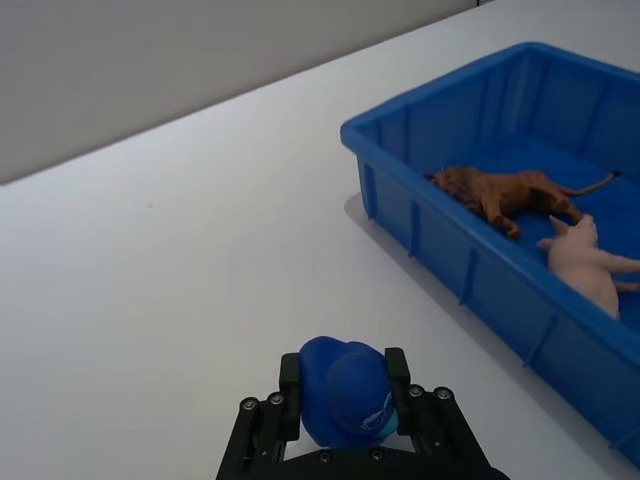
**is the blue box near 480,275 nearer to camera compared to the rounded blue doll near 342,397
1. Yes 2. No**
2

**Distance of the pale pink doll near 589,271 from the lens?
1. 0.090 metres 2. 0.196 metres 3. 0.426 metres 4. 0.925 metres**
2

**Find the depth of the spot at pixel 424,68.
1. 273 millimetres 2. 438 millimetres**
2

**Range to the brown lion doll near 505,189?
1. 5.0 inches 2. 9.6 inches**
2

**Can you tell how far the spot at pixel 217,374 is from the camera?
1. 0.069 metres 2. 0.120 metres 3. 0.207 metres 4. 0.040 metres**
3

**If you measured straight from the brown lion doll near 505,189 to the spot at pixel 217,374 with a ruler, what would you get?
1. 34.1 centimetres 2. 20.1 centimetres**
2

